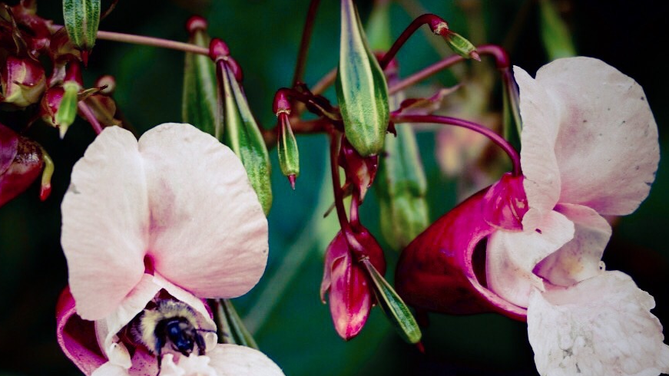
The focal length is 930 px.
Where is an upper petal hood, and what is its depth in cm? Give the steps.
Position in the image: (160, 217)
Edges: (64, 225), (262, 212)
Apparent size = √((262 − 64)² + (225 − 212)²) = 198 px
True size ≈ 2.0 cm
Distance from the camera = focal length × true size / apparent size = 930 × 2.0 / 198 = 9.4 cm
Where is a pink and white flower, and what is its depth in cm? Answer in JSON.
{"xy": [146, 263], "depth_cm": 10.1}
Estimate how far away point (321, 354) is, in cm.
17.0
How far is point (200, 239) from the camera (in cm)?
9.7
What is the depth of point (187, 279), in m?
0.101
